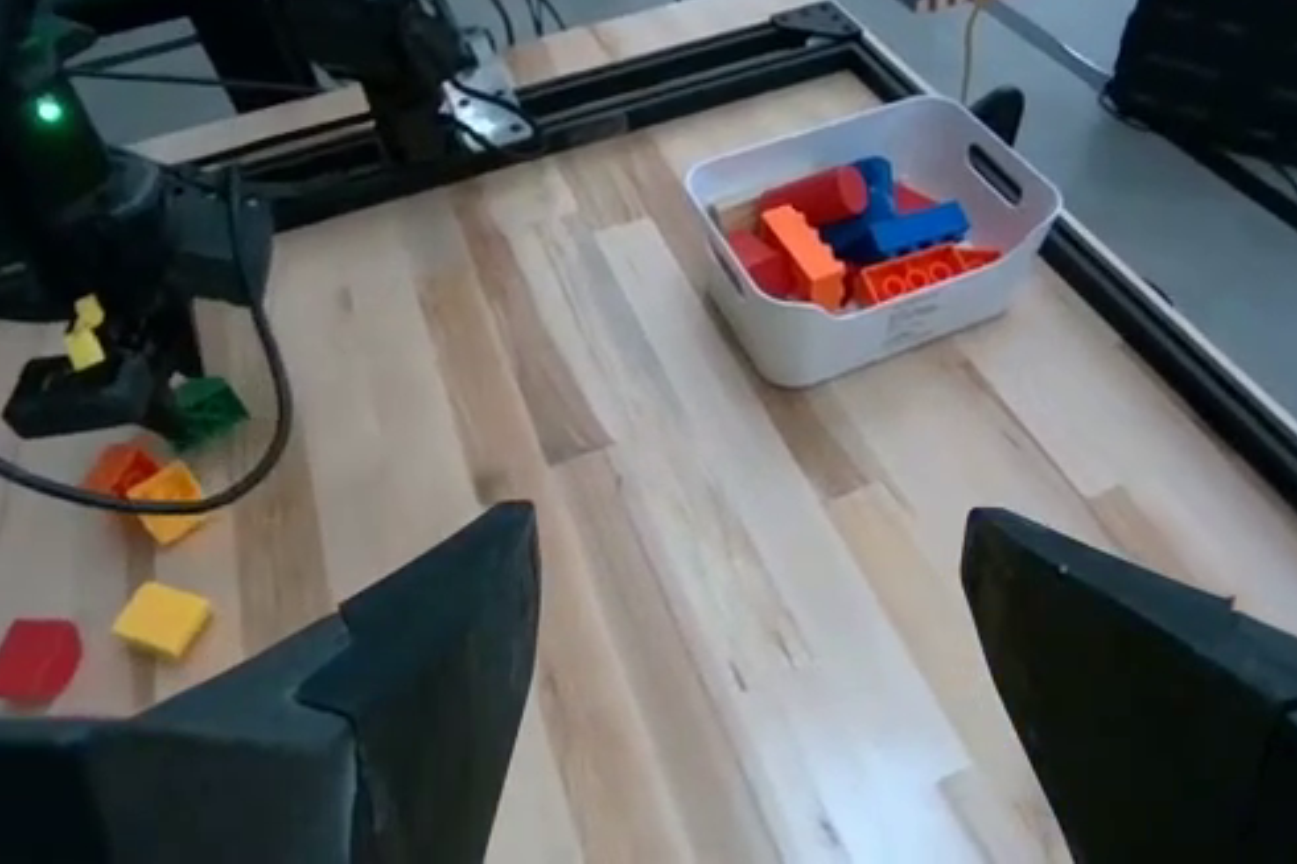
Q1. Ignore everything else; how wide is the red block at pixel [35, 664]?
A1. Somewhere near 3.8 cm.

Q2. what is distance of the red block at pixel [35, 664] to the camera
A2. About 41.8 cm from the camera.

